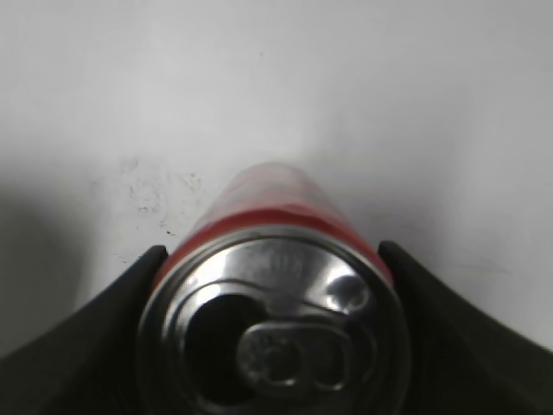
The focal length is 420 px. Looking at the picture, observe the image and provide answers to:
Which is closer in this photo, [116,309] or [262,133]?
[116,309]

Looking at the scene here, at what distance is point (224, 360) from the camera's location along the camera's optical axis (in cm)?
8.3

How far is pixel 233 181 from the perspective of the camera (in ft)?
0.743

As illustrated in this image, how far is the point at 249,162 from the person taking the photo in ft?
0.763

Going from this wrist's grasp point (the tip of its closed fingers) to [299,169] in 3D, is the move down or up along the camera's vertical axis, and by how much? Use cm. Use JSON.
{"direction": "up", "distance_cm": 3.8}

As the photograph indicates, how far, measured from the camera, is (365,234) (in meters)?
0.241

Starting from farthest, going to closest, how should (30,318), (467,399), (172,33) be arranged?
(30,318) > (172,33) > (467,399)

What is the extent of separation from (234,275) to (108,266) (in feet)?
0.594

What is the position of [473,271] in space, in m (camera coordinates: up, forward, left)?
(-0.046, 0.246, -0.112)

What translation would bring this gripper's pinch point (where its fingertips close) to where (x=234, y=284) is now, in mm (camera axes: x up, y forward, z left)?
(7, -38, 7)

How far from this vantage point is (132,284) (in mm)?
94

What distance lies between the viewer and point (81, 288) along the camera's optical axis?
9.52 inches

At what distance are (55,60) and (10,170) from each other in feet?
0.210

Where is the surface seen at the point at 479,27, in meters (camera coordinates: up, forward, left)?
(0.086, 0.223, -0.105)

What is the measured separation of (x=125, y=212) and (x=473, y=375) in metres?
0.205

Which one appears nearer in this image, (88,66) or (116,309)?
(116,309)

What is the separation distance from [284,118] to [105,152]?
0.323 feet

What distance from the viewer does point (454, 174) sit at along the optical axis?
0.776ft

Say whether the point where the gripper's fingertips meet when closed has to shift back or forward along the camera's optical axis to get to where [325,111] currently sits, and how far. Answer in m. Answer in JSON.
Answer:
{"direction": "forward", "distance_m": 0.108}

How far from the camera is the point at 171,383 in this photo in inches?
3.24

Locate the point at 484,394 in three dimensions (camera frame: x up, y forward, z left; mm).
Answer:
(-30, 64, -31)

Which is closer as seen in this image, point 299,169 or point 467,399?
point 467,399

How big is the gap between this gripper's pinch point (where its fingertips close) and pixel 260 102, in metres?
0.130

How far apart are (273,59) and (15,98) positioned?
13.7 centimetres

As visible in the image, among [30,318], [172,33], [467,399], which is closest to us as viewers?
[467,399]

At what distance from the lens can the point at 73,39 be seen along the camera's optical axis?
8.66 inches

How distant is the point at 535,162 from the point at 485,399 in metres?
0.211
